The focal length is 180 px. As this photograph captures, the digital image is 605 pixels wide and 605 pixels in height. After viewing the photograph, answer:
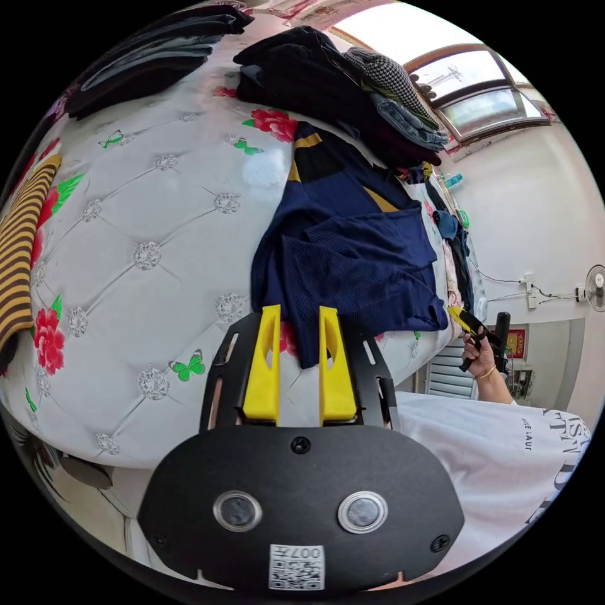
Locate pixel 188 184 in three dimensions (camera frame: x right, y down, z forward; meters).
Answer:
(-0.142, -0.149, 0.155)

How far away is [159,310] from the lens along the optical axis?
0.138 m

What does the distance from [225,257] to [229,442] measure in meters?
0.177

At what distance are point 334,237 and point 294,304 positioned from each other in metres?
0.121

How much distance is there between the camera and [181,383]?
139 mm

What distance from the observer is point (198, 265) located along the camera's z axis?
161 mm

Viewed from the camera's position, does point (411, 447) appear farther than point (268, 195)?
No

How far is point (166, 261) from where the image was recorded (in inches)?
5.66

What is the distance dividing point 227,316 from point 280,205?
15.4cm

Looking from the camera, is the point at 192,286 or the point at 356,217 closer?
the point at 192,286

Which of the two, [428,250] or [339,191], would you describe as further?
[428,250]

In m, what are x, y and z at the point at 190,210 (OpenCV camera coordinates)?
(-0.130, -0.110, 0.158)

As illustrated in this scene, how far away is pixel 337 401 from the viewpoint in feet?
0.214

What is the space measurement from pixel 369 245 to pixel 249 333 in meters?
0.270

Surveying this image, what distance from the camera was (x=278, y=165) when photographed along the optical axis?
22.3 centimetres

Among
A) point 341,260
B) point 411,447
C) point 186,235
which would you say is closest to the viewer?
point 411,447

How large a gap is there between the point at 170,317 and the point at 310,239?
189 mm

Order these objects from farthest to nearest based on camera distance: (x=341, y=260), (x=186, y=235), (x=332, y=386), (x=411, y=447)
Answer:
(x=341, y=260) > (x=186, y=235) > (x=332, y=386) > (x=411, y=447)

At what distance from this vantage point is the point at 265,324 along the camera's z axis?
102 mm

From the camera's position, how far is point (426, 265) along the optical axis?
41.6 centimetres

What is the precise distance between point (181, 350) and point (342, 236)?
0.259m

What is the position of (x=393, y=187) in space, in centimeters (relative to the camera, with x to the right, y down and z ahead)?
(25.2, -34.4, 40.4)

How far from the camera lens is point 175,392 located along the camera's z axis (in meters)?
0.133
